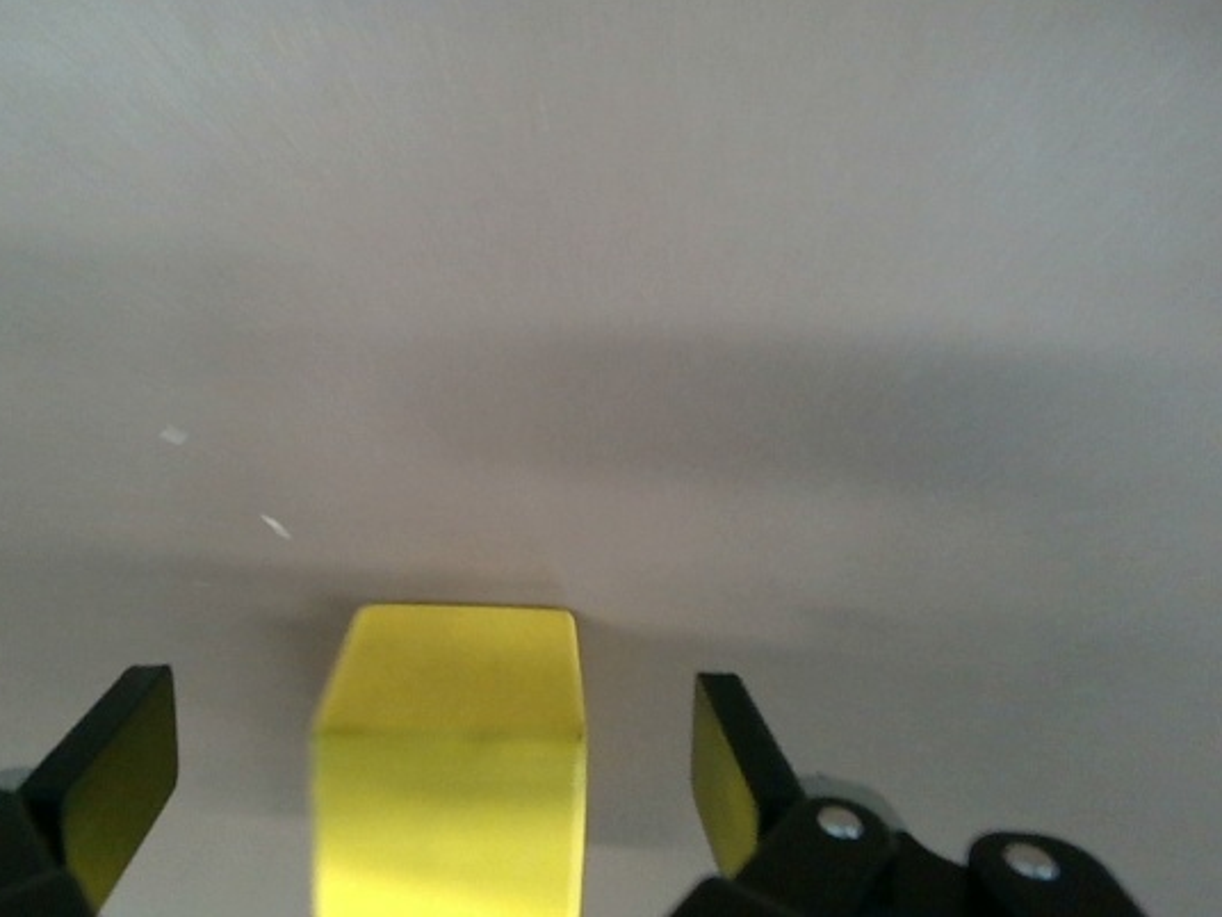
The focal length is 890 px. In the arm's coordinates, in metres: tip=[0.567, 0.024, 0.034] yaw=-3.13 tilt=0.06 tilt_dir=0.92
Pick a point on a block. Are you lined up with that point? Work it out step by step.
Block: at (450, 758)
Spot straight below the gripper: (442, 694)
Gap right in the image ≈ 0.002 m
Gap up in the image ≈ -0.004 m
Image right, in the arm's axes = (cos(yaw), sin(yaw)) = (cos(-3.13), sin(-3.13)) = (-1.000, -0.012)
Image up, in the arm's axes = (-sin(yaw), cos(yaw)) = (0.012, -1.000)
Move = gap right · image right + gap up · image up = 0.002 · (-1.000, -0.012) + (-0.004) · (0.012, -1.000) = (-0.002, 0.004) m
Goal = tip + move = (0.567, 0.024) + (-0.002, 0.004) = (0.565, 0.028) m
Length of the move = √((-0.002)² + 0.004²) = 0.004 m
Lined up (within 0.02 m)? 0.004 < 0.02, so yes
